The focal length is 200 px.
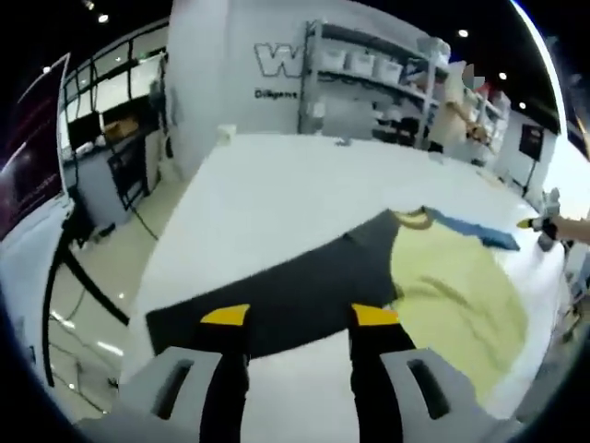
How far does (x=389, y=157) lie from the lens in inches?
14.04

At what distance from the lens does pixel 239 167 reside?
35.5 centimetres

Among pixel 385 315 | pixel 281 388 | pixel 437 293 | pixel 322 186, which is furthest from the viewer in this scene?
pixel 322 186

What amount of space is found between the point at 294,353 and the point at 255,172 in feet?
0.950

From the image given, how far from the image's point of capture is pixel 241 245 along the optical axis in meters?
0.231

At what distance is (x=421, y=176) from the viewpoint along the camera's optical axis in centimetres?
31.0

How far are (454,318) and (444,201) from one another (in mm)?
200

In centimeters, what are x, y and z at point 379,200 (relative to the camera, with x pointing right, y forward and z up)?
(11.8, 27.0, 3.1)

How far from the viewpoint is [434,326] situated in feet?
0.473

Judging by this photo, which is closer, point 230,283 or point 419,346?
point 419,346

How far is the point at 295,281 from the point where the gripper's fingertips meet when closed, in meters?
0.072

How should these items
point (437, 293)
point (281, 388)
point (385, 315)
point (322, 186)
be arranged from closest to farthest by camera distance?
1. point (385, 315)
2. point (281, 388)
3. point (437, 293)
4. point (322, 186)

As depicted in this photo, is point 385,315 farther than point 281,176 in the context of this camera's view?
No

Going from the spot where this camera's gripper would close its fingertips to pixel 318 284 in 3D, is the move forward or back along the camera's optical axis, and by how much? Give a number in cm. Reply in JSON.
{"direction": "forward", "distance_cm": 6.7}

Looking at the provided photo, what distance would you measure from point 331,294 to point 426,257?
128 mm

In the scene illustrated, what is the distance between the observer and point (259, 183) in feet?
1.029

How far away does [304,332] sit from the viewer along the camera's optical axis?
158 millimetres

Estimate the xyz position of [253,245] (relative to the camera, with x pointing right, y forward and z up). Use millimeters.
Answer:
(-54, 229, -29)

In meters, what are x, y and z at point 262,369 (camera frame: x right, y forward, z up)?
(-0.032, 0.135, -0.130)

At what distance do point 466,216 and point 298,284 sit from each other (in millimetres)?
293

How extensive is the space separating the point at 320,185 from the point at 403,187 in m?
0.140

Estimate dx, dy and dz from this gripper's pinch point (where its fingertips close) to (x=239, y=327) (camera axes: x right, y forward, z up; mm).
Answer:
(-25, -45, 1)

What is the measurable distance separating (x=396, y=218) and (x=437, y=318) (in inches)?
5.66

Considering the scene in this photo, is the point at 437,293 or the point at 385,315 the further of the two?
the point at 437,293

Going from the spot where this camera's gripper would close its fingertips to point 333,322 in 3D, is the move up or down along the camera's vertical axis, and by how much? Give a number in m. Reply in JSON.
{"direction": "down", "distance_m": 0.043}

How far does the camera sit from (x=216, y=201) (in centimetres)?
29.1

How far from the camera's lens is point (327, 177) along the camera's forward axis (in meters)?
0.312
